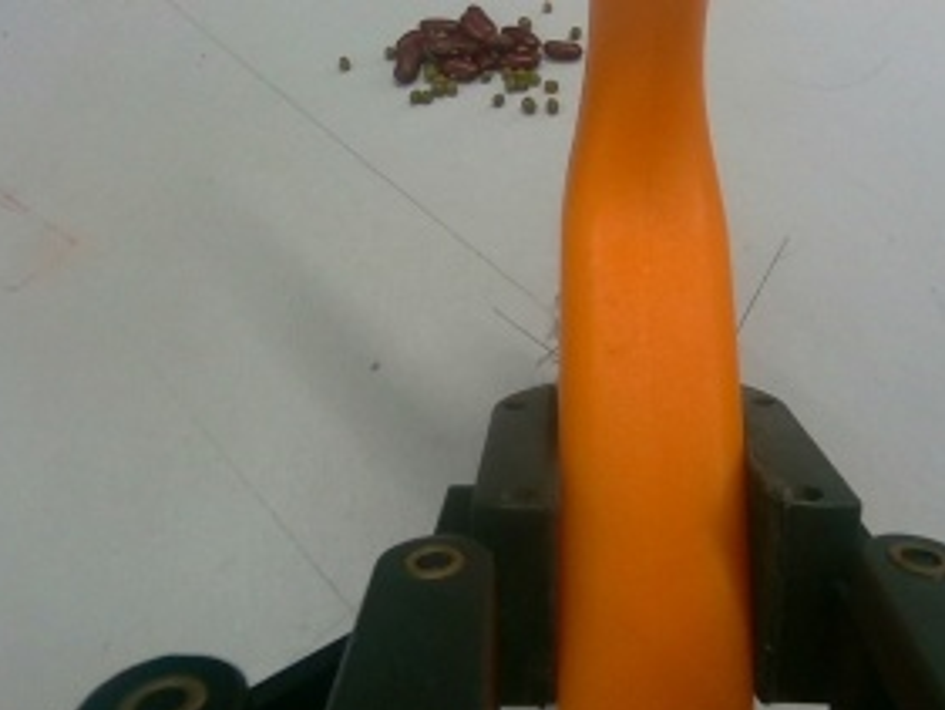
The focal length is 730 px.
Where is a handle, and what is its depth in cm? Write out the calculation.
Location: (647, 338)
Edges: (559, 403), (741, 403)
Size in the image = 741 - 559 = 182 px
Physical size ≈ 2.2 cm
Distance from the camera = focal length × physical size / size in the image = 730 × 2.2 / 182 = 8.8 cm
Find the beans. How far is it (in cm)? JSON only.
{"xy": [469, 52], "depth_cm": 26.5}
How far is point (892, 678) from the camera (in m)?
0.061
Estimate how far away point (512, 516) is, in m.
0.075
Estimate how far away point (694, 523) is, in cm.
8.2
